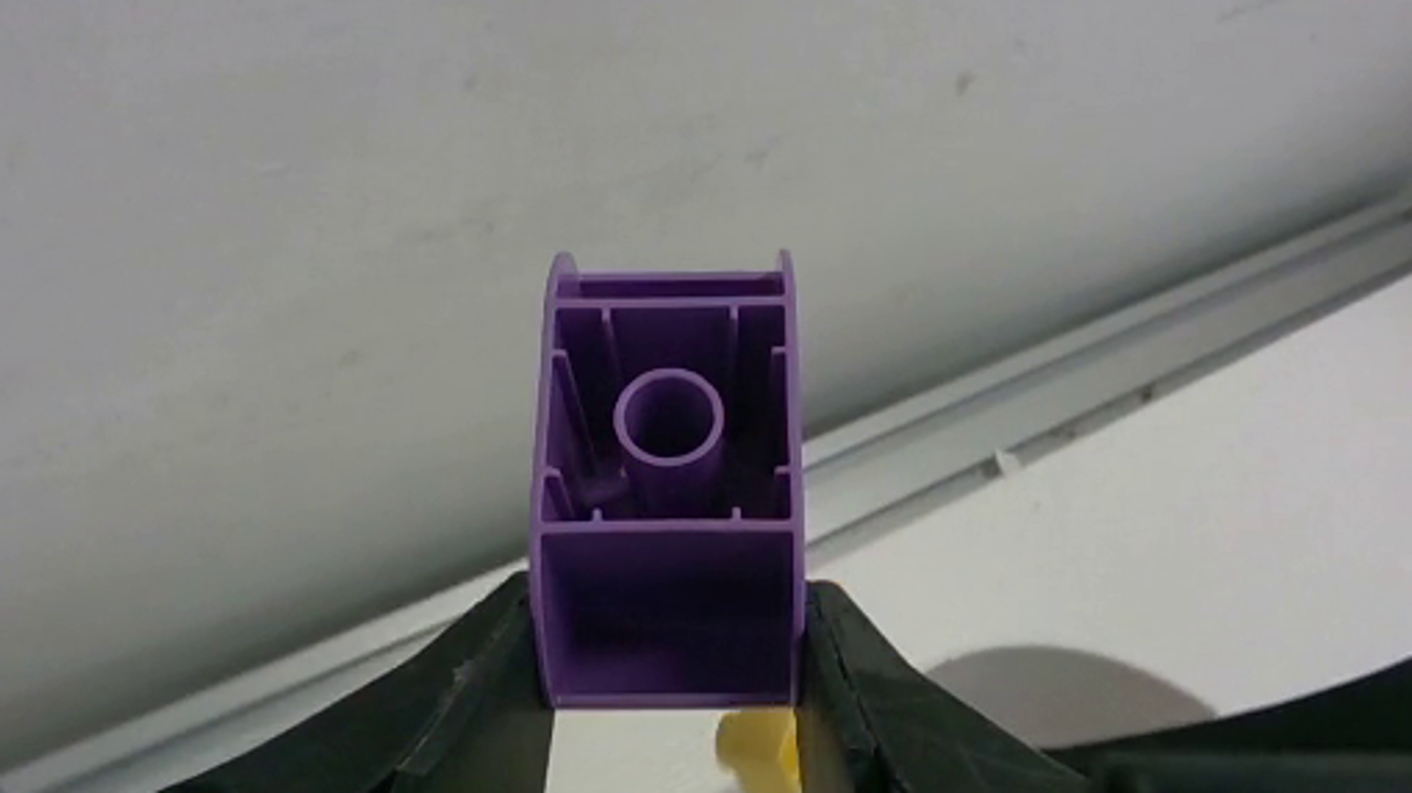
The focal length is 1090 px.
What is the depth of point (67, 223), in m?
0.214
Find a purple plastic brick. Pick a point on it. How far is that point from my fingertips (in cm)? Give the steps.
Where the fingertips would meet: at (672, 602), depth ≈ 14.9 cm
Purple plastic brick: at (667, 530), depth ≈ 12.3 cm
Ahead = object depth − fingertip depth = 12.3 − 14.9 = -2.6 cm
Right of the fingertips ≈ 0.0 cm
Down from the fingertips ≈ -1.1 cm
Total distance = √(ahead² + right² + down²) = √((-2.6)² + 0.0² + (-1.1)²) = 2.8 cm
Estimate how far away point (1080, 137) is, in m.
0.413
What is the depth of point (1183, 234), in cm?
54.0
